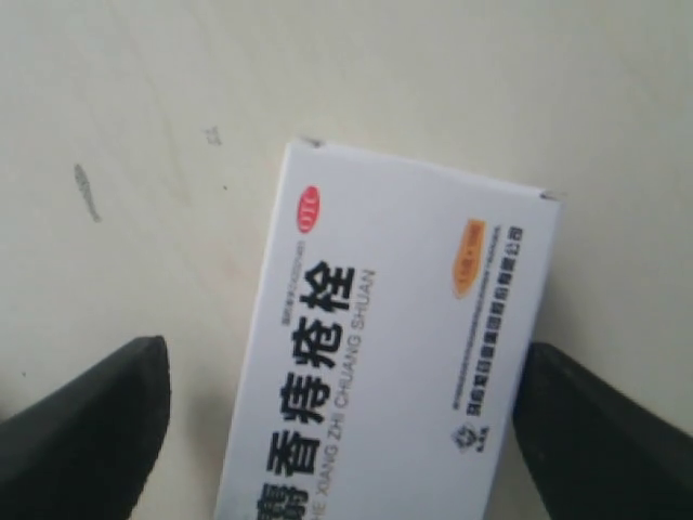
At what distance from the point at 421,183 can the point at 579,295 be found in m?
0.070

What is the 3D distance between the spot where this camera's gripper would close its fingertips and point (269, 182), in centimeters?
5.1

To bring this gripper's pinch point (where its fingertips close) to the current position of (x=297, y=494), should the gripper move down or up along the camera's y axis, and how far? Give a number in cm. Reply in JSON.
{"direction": "down", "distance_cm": 2.1}

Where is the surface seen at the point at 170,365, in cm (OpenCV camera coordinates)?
(-4.3, 3.2, 13.4)

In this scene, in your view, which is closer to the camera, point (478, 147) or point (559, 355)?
point (559, 355)

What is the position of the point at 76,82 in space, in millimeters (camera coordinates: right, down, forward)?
(-61, -35, 122)

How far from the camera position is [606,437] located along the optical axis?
84 mm

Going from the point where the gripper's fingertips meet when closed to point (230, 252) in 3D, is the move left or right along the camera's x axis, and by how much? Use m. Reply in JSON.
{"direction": "left", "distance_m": 0.030}

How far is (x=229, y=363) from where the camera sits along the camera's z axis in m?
0.136

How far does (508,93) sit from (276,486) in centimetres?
10.6

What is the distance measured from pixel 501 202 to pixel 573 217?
46 millimetres

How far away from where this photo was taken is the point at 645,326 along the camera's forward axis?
0.494ft

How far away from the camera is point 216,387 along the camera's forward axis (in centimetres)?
13.6

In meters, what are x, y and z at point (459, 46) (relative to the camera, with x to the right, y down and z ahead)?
(0.028, -0.047, 0.132)

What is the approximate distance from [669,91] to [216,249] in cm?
12.5

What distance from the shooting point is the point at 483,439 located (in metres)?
0.113

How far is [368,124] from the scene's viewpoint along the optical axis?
0.132 m

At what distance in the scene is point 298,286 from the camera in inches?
4.09

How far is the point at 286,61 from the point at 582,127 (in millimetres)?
78

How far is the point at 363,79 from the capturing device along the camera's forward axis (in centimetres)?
13.0

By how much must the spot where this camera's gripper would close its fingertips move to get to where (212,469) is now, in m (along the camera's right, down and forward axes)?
(-0.036, 0.029, 0.020)

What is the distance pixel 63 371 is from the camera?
13.1 cm

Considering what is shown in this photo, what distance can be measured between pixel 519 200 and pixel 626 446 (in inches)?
1.89

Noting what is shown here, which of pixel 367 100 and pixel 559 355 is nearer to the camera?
pixel 559 355
